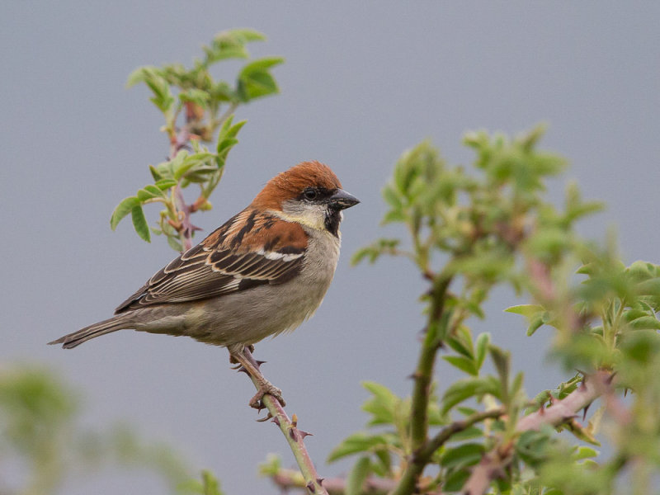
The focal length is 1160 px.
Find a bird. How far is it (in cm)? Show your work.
Location: (247, 272)
Opposite edges: (63, 346), (355, 198)
Apparent size = √((355 − 63)² + (346 − 198)²) = 327 px
True size ≈ 12.6 cm
Depth = focal length × true size / apparent size = 1160 × 12.6 / 327 = 44.7 cm
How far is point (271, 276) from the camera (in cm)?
44.4
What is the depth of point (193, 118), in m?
0.39
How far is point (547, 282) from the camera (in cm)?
20.1
